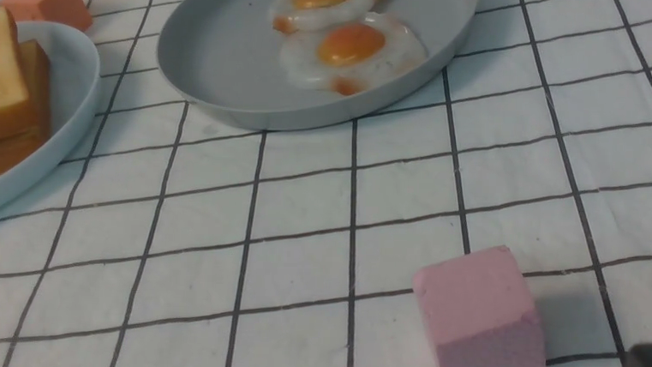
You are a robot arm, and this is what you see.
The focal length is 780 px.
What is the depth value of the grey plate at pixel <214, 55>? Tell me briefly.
The grey plate at pixel <214, 55> appears at a camera distance of 47.0 cm.
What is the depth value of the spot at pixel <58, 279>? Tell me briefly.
The spot at pixel <58, 279> appears at a camera distance of 36.0 cm.
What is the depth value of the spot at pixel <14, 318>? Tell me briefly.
The spot at pixel <14, 318> appears at a camera distance of 34.8 cm.
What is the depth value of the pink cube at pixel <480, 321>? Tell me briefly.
The pink cube at pixel <480, 321> appears at a camera distance of 23.9 cm.
